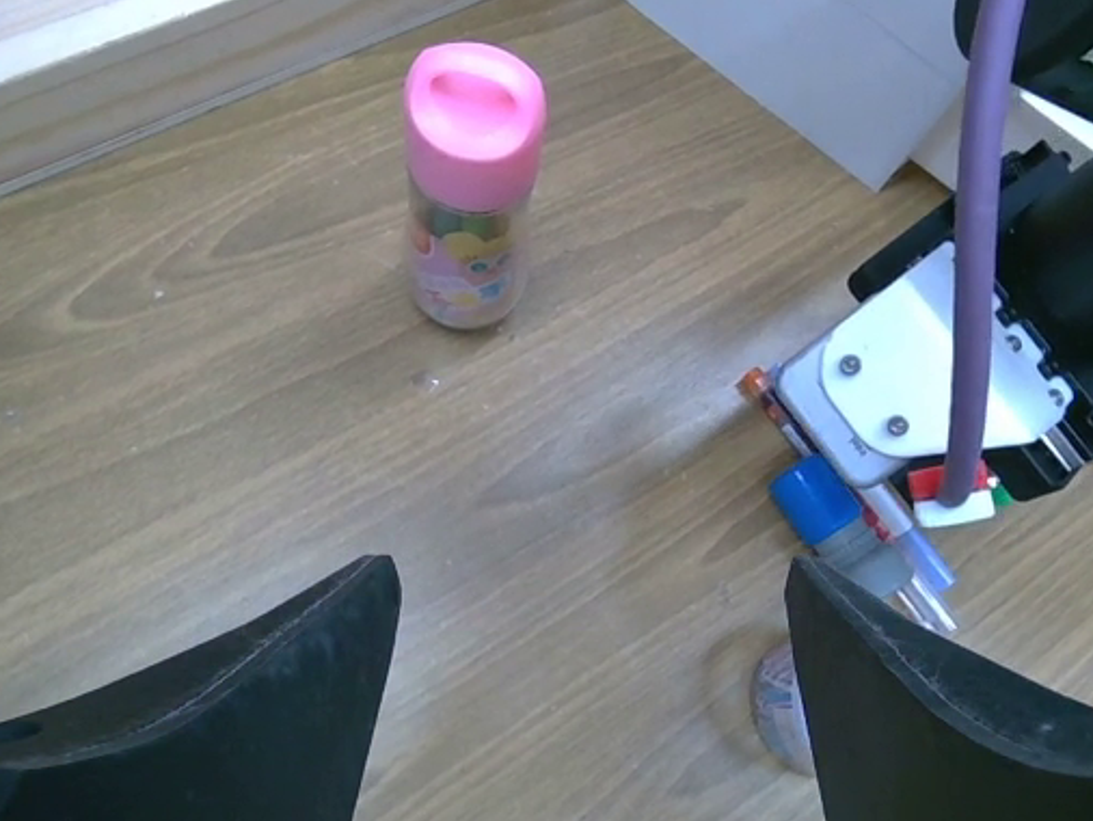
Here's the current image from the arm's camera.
width (the pink-capped bottle near <474, 96>):
3.9 cm
